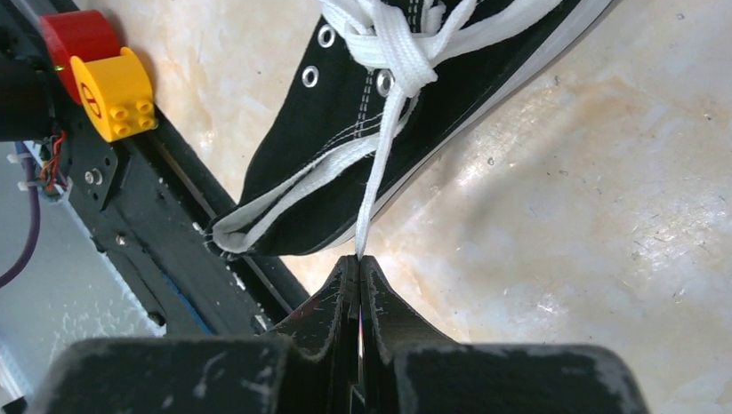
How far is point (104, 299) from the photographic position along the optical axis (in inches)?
14.10

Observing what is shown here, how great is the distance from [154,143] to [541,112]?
27.2cm

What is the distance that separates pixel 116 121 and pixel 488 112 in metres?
0.241

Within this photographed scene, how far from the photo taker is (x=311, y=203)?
6.71 inches

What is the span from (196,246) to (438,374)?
0.278 metres

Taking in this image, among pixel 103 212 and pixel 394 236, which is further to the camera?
pixel 103 212

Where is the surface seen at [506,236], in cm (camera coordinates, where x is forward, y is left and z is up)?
(16.9, -6.2, -1.3)

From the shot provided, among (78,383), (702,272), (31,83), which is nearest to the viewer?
(78,383)

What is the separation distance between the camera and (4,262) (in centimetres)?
46.5

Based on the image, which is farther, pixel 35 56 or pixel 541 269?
pixel 35 56

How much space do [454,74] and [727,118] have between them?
0.090m

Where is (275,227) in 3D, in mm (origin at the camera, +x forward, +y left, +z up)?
(166, 39, -9)

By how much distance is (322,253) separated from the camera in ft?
0.732

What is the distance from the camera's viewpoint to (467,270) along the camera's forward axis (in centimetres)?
18.2

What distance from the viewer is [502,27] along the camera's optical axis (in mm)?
116

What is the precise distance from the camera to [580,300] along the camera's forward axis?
0.160 m

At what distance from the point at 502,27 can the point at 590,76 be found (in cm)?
4.8

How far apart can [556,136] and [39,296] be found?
54.4 cm

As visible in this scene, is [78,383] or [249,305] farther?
[249,305]

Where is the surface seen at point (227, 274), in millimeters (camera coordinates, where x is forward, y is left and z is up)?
(268, 97, -47)

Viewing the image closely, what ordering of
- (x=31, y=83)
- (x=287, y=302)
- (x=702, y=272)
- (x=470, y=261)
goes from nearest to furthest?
1. (x=702, y=272)
2. (x=470, y=261)
3. (x=287, y=302)
4. (x=31, y=83)

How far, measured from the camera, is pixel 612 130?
140mm

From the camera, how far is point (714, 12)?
120mm
